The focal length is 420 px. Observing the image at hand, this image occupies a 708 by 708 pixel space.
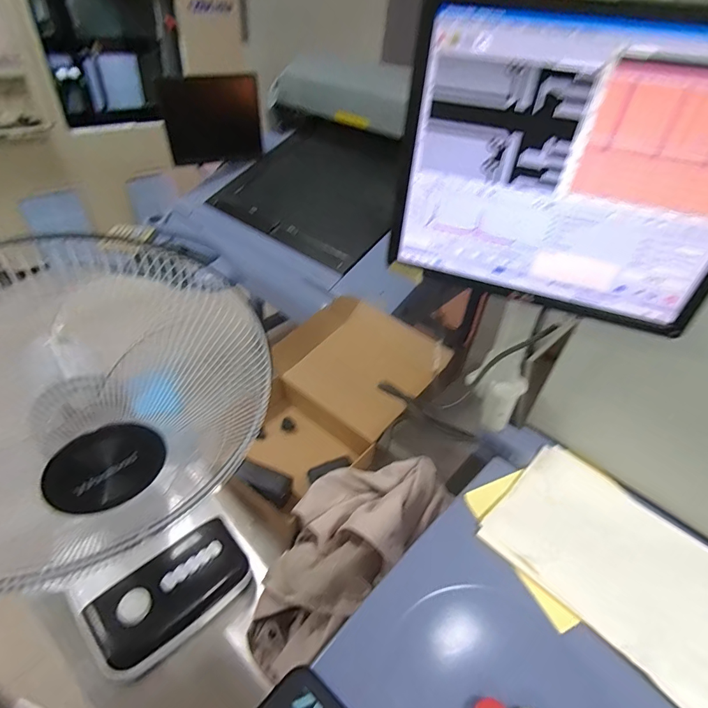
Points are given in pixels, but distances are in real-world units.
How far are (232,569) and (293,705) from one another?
35.2 cm

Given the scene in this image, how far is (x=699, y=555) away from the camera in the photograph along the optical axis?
59.7 centimetres

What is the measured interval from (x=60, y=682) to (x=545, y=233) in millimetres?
1553

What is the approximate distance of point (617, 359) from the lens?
2.097ft

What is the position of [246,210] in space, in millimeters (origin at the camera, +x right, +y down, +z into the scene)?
(-445, -592, 1735)

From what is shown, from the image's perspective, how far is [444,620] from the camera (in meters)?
0.51

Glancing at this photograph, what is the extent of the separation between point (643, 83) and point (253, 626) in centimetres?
88.3

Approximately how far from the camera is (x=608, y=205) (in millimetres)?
452

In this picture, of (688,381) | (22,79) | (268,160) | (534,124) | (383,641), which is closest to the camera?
(534,124)

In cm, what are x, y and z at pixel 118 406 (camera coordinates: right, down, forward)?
(-28.9, 6.5, 51.5)

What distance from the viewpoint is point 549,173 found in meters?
0.46

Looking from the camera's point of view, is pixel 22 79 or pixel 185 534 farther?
pixel 22 79

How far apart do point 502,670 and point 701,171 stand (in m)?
0.57

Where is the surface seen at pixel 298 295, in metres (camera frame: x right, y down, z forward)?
(-0.274, -0.290, 2.059)

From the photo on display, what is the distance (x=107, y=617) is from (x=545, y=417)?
31.32 inches

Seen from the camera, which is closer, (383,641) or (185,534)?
(383,641)

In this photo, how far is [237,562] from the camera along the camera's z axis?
2.480 feet

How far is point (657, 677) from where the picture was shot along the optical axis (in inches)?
18.85

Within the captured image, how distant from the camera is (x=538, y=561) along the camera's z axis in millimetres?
565

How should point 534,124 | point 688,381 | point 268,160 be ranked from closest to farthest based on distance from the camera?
point 534,124 → point 688,381 → point 268,160

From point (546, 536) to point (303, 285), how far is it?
1634 millimetres

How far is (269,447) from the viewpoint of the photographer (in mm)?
1034

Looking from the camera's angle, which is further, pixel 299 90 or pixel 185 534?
pixel 299 90
